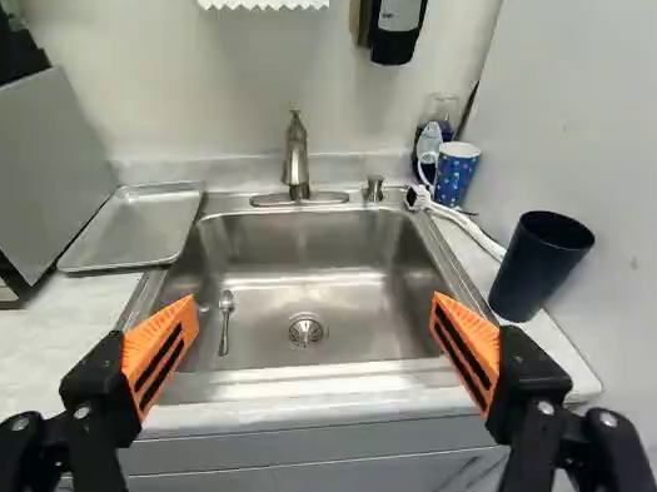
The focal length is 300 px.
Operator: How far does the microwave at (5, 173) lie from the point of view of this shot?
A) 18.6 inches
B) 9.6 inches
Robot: A)
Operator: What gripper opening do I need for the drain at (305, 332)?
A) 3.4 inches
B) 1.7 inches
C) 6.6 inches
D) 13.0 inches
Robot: A)
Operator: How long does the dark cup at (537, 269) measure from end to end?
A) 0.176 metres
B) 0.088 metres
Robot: A)
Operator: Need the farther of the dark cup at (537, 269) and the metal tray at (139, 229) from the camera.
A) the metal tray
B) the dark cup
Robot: A)
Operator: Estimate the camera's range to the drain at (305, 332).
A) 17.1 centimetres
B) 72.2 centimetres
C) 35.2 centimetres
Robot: B)
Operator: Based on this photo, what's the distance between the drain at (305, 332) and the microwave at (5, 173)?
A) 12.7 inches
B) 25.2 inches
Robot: B)
